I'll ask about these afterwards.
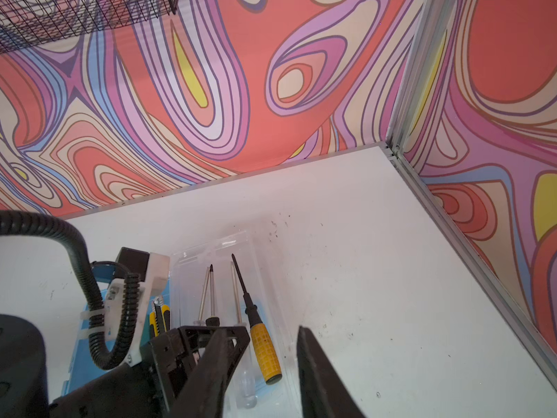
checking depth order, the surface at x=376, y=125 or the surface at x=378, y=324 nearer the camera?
Pretty sure it's the surface at x=378, y=324.
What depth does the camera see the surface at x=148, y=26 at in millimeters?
I'd estimate 394 millimetres.
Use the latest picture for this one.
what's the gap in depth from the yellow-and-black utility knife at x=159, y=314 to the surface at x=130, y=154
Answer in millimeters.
213 millimetres farther.
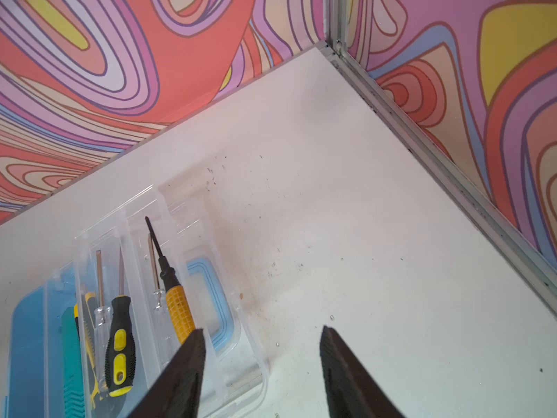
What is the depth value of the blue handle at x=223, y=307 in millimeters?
339 millimetres from the camera.
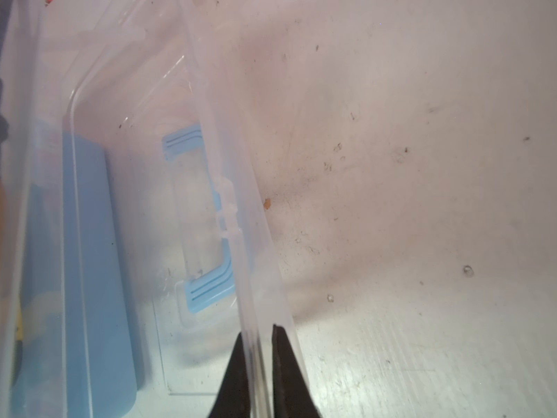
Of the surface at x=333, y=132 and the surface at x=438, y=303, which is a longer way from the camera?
The surface at x=333, y=132 is the more distant one.
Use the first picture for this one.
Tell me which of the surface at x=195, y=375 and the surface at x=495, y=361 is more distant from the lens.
Farther: the surface at x=495, y=361
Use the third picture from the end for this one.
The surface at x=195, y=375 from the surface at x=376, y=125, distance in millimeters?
That's roughly 669 millimetres.
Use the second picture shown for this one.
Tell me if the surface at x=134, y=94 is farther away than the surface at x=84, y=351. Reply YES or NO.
YES
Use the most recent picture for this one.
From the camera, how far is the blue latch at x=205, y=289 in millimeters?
About 188 millimetres.
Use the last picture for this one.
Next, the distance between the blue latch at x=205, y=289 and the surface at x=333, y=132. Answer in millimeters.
Around 151 millimetres.
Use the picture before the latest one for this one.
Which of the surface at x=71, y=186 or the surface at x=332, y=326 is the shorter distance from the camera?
The surface at x=332, y=326 is closer.
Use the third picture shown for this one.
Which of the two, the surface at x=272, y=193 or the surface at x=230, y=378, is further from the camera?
the surface at x=272, y=193
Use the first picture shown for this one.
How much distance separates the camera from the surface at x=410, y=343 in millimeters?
That's 368 millimetres.
